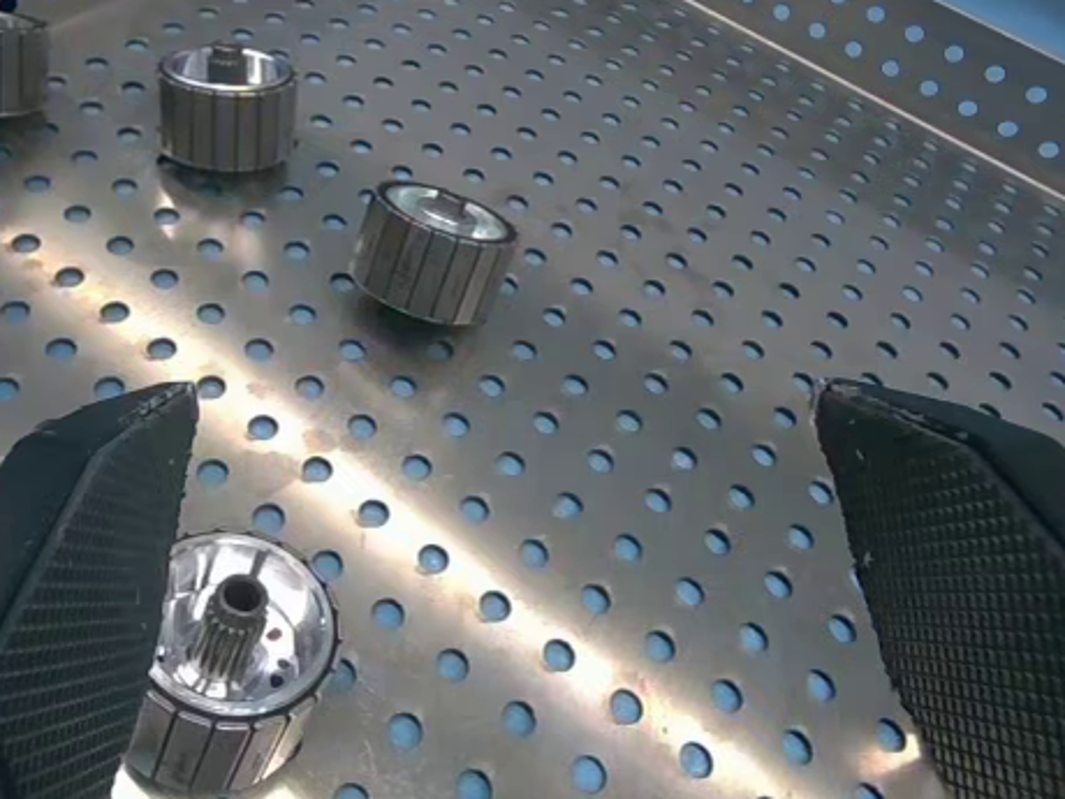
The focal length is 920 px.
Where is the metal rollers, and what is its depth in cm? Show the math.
Location: (434, 253)
Edge pixels: (363, 227), (500, 282)
Size in pixels = sqrt((500 - 363)**2 + (282 - 227)**2) = 148 px
True size ~ 3.7 cm
Distance from the camera = focal length * true size / size in pixels = 920 * 3.7 / 148 = 23.0 cm
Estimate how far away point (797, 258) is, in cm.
30.9
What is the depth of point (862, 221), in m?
0.332
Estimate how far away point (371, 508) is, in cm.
20.7
